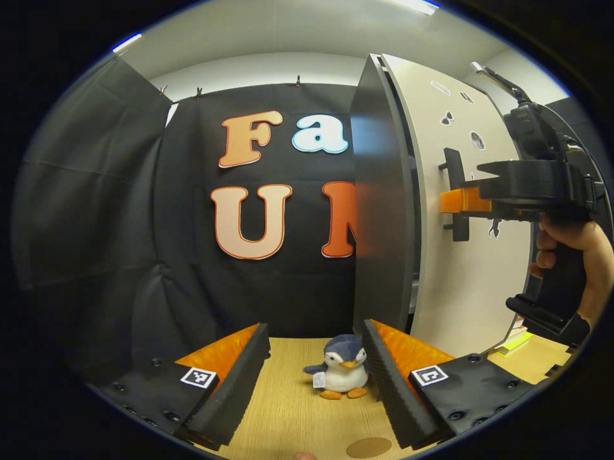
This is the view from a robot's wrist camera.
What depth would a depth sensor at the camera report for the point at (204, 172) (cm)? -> about 76.6 centimeters
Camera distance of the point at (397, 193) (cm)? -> about 30.7 centimeters
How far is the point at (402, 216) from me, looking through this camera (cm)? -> about 29.0 centimeters
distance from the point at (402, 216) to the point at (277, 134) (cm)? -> about 70.7 centimeters
